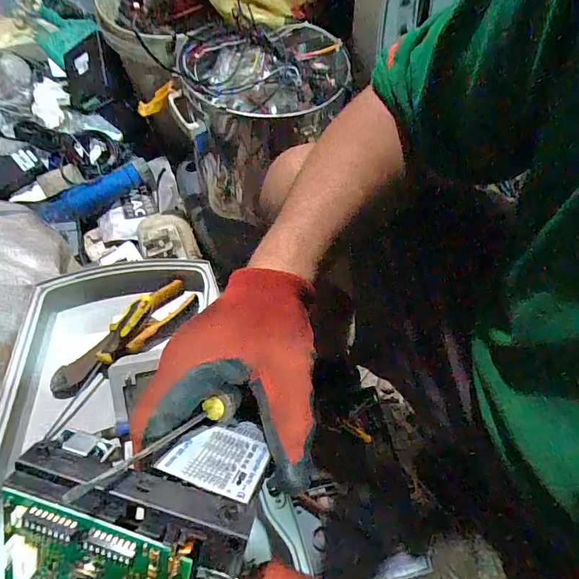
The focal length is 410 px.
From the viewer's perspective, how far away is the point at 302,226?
0.294 metres

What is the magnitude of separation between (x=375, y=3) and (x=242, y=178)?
0.468 meters

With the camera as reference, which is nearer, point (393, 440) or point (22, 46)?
point (393, 440)

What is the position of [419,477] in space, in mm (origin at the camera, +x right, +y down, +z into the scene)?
(229, 332, 734)

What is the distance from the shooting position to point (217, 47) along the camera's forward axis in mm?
711

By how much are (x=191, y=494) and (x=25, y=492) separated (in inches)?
2.60

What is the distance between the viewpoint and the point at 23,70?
0.963 m

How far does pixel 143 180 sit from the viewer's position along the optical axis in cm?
96.1

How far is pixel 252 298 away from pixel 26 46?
1.118 metres

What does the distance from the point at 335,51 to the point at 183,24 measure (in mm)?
298

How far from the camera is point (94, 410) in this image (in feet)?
1.394

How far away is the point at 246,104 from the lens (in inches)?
28.26

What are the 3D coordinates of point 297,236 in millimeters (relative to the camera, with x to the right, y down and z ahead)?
(5, -37, 288)

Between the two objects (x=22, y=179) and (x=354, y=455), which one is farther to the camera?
(x=22, y=179)

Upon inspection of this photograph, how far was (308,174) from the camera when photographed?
0.346 meters

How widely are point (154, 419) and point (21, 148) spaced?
3.066 ft

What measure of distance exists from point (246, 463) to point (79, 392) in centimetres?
30.3

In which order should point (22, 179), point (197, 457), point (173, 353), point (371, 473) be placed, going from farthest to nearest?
point (22, 179)
point (371, 473)
point (173, 353)
point (197, 457)

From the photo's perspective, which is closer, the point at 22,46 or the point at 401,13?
the point at 401,13

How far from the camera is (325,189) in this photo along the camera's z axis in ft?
1.057

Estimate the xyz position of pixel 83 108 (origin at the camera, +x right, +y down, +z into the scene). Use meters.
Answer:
(-0.484, -0.426, 0.971)

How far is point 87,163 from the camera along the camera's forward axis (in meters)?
0.944

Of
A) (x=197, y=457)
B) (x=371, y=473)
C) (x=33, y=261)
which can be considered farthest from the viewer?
(x=371, y=473)
